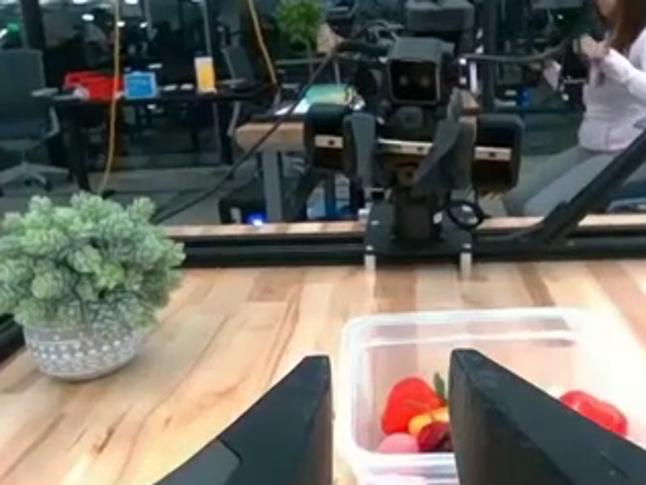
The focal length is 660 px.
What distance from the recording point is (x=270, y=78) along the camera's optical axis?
3.615 metres

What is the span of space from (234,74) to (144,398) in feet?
11.430

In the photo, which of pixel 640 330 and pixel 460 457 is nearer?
pixel 460 457

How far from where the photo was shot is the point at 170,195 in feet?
12.629

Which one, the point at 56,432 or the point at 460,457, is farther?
the point at 56,432

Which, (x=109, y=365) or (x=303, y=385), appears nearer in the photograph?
(x=303, y=385)

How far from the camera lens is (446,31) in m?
0.589

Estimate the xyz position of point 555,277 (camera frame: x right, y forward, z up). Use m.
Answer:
(0.243, 0.692, -0.037)

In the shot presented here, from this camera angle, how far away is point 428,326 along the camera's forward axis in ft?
1.425

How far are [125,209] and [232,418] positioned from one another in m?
0.189

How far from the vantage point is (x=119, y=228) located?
1.664ft

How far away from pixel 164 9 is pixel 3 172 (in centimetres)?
160.1

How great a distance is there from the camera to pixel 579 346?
1.382 ft

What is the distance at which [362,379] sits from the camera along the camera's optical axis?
410mm

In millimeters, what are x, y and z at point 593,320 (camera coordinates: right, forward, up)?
(172, 416, -49)

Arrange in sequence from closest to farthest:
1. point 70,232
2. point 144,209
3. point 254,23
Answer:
point 70,232 → point 144,209 → point 254,23

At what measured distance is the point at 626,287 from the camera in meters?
0.654

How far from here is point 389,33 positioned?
2.069ft

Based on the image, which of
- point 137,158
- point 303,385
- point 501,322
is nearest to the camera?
point 303,385

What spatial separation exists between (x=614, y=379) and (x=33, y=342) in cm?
41.8

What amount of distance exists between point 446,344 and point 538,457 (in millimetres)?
372

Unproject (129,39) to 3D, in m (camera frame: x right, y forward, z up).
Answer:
(-1.284, 4.449, 1.343)

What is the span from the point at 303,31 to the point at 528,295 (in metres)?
2.670
